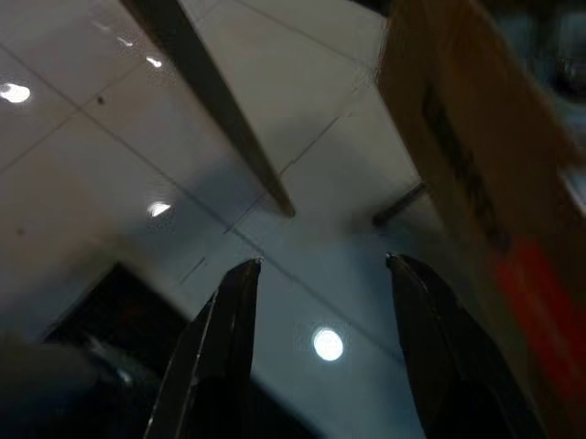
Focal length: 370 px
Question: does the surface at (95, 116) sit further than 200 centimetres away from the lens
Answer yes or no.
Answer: No.

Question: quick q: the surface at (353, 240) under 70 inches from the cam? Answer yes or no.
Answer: Yes.

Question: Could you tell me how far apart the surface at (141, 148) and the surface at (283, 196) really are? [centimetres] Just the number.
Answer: 49.5

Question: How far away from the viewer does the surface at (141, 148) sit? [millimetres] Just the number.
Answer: 1039

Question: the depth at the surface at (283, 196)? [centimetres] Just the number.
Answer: 79.3

